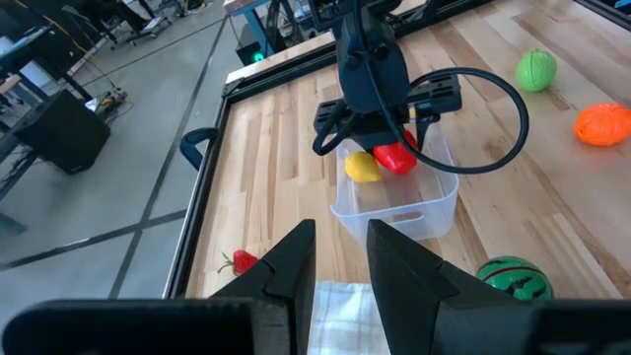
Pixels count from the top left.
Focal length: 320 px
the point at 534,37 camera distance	55cm
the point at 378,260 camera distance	9cm
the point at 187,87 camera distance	374cm
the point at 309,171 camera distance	56cm
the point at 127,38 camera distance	598cm
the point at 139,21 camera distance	570cm
